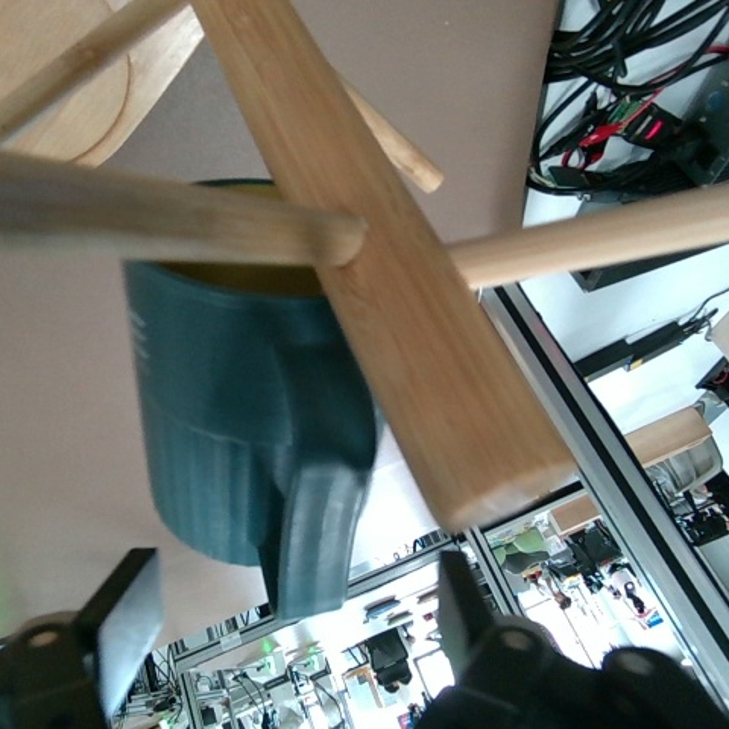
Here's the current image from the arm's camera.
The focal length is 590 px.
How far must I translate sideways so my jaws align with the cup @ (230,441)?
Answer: Should be 1.3 cm to the left.
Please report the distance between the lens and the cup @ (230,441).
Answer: It's roughly 13.2 cm from the lens.
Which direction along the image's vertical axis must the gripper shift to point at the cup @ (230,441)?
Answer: Up, in its own frame.
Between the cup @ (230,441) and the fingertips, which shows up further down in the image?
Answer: In the image, the fingertips appear further down.
